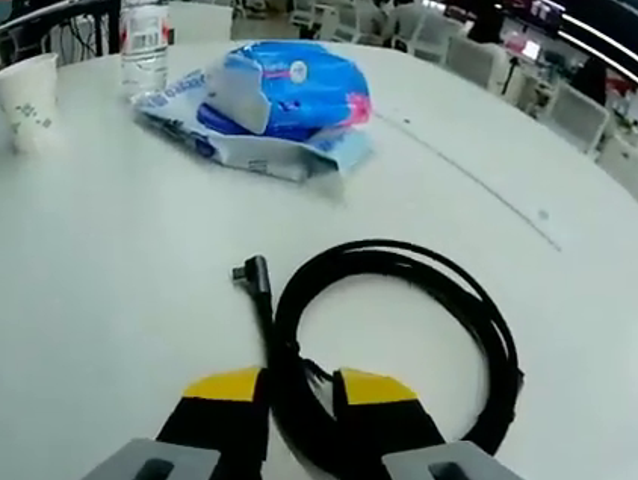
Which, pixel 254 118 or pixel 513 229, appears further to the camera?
pixel 513 229

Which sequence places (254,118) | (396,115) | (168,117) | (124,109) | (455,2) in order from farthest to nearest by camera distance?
(455,2) → (396,115) → (124,109) → (168,117) → (254,118)

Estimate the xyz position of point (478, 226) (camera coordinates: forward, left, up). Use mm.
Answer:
(243, -132, 10)

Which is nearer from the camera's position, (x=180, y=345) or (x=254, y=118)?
(x=180, y=345)

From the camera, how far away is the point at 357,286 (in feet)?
0.575

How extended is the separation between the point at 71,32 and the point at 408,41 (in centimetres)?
268.2

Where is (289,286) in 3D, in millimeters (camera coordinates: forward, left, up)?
(154, 14, -23)

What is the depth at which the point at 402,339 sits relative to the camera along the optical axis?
0.509 ft

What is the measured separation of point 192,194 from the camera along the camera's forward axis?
204 mm

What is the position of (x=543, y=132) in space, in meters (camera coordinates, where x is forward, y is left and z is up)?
(0.602, -0.543, 0.247)

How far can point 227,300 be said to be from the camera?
0.152 metres

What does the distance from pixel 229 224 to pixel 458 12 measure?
155.93 inches

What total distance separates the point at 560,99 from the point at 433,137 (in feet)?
7.524

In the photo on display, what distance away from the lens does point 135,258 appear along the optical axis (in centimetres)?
15.7

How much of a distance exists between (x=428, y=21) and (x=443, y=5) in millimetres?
981

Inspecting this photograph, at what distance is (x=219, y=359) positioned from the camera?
13.0 cm

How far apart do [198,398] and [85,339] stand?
0.082 metres

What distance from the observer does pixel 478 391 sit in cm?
13.8

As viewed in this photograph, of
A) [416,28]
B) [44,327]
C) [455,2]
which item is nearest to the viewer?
[44,327]

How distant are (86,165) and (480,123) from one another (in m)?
0.547

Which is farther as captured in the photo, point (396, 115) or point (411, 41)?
point (411, 41)

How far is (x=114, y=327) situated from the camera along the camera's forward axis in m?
0.126

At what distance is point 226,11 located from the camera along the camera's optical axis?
1661mm
